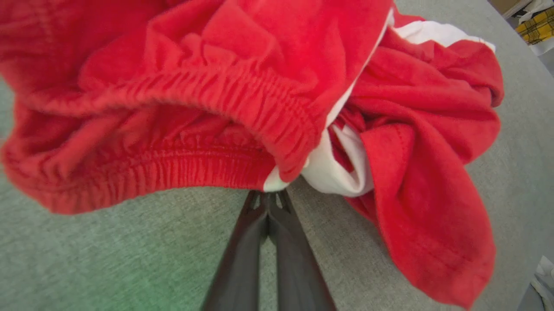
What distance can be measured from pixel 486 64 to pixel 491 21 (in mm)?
172

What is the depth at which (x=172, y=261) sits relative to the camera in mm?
83

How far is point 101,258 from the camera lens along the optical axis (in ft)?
0.256

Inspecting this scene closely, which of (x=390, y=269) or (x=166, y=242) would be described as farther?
(x=390, y=269)

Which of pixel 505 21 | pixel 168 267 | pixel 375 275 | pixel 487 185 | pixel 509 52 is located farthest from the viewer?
pixel 505 21

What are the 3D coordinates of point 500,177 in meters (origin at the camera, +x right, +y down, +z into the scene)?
(0.178, 0.022, 0.159)

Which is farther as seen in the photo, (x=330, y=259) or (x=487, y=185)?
(x=487, y=185)

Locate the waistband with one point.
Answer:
[208,86]

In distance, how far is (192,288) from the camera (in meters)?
0.082

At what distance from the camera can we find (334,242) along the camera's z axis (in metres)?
0.102

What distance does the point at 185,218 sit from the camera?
89mm

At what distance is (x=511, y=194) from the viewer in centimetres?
15.9

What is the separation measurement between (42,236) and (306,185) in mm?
110

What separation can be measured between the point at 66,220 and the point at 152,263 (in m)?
0.038

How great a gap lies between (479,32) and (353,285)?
0.987ft

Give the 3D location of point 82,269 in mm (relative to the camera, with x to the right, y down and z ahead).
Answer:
(-72, 45, 75)

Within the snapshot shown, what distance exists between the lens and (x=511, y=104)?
0.193m

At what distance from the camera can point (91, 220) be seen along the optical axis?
0.081 meters
